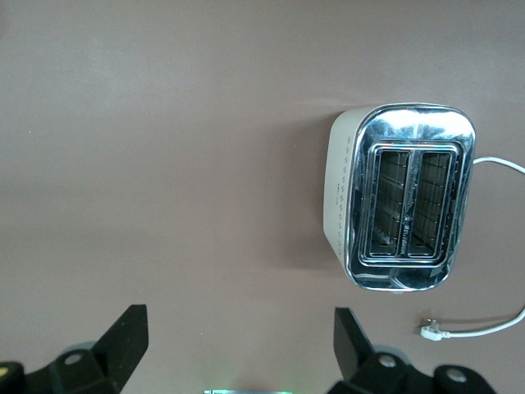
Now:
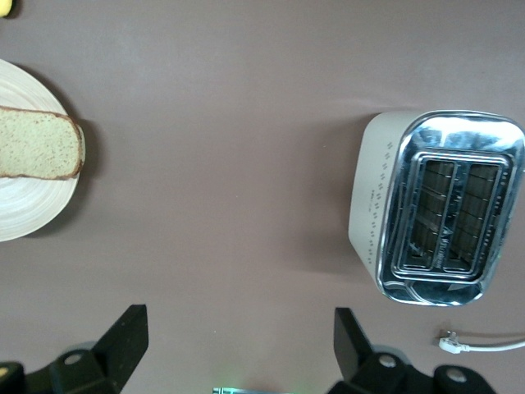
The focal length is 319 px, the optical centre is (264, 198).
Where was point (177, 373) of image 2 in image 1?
[167, 378]
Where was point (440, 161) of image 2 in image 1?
[395, 151]
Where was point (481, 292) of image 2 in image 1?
[446, 275]
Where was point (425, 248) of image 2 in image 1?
[391, 236]
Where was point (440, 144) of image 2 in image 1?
[393, 135]
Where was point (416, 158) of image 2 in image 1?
[372, 150]
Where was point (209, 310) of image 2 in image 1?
[194, 313]
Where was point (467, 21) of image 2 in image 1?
[420, 21]
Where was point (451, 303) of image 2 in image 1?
[419, 287]
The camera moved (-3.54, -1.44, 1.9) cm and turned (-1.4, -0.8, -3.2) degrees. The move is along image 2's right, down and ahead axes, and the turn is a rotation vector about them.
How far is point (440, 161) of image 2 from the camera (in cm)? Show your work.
Same point in image 1: (395, 151)
Lens distortion: small
Without the rotation = (395, 151) rotated by (1.4, 0.8, 3.2) degrees = (403, 150)
Disparity in x = 403 - 440 = -37 px
Pixels from centre = 403 - 264 = 139 px
Depth = (focal length * move right - pixels from centre * move ahead) / disparity = (319 * (-3.54) - 139 * 1.9) / (-37) = (-1129.26 - 264.1) / (-37) = -1393.36 / (-37) = 37.7 cm
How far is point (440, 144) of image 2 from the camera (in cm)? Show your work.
Same point in image 1: (393, 135)
Lens distortion: small
Without the rotation = (393, 135) rotated by (1.4, 0.8, 3.2) degrees = (402, 134)
Disparity in x = 402 - 440 = -38 px
Pixels from centre = 402 - 264 = 138 px
Depth = (focal length * move right - pixels from centre * move ahead) / disparity = (319 * (-3.54) - 138 * 1.9) / (-38) = (-1129.26 - 262.2) / (-38) = -1391.46 / (-38) = 36.6 cm
